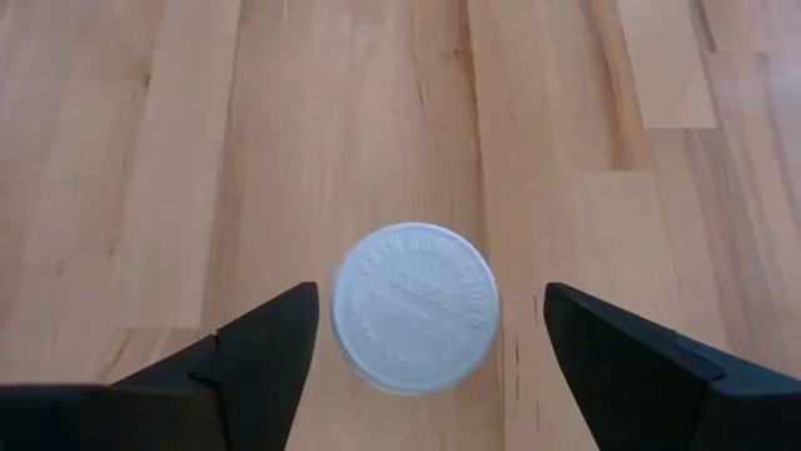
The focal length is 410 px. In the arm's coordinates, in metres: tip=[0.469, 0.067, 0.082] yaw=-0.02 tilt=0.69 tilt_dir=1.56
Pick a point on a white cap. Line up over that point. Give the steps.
White cap: pixel (416, 308)
Going straight down, the gripper lands at: (436, 297)
Error right in the picture ~ -0.006 m
Error up in the picture ~ -0.004 m
Picture right, in the arm's axes = (cos(yaw), sin(yaw)) = (cos(-0.02), sin(-0.02)) = (1.000, -0.020)
Picture up, in the arm's axes = (-sin(yaw), cos(yaw)) = (0.020, 1.000)
Move = error right * picture right + error up * picture up = -0.006 * (1.000, -0.020) + (-0.004) * (0.020, 1.000) = (-0.006, -0.004) m
Goal = tip + move = (0.469, 0.067) + (-0.006, -0.004) = (0.463, 0.063) m
Length of the move = sqrt((-0.006)**2 + (-0.004)**2) = 0.007 m
Lined up before the move (within 0.02 m)? 0.007 < 0.02, so yes
